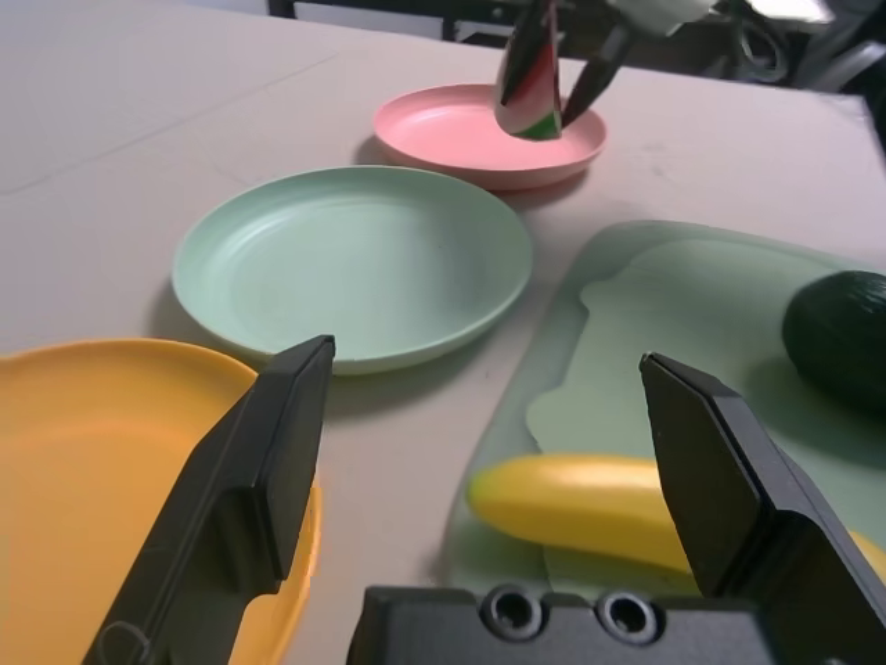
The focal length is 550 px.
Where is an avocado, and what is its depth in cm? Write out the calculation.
Location: (835, 317)
Endpoints: (834, 275), (834, 396)
Apparent span = 396 - 275 = 121 px
Physical span ≈ 5.7 cm
Depth = focal length × physical span / apparent span = 550 × 5.7 / 121 = 25.9 cm
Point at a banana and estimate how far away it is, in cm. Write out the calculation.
Location: (598, 504)
Endpoints: (575, 549), (594, 454)
Apparent span = √((594 - 575)² + (549 - 454)²) = 97 px
Physical span ≈ 3.4 cm
Depth = focal length × physical span / apparent span = 550 × 3.4 / 97 = 19.3 cm
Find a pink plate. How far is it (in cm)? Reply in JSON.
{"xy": [440, 130], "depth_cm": 52.3}
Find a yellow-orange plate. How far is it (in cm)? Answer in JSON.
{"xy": [103, 419], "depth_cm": 24.7}
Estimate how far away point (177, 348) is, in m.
0.263
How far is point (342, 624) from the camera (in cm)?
18.8
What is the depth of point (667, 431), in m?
0.111
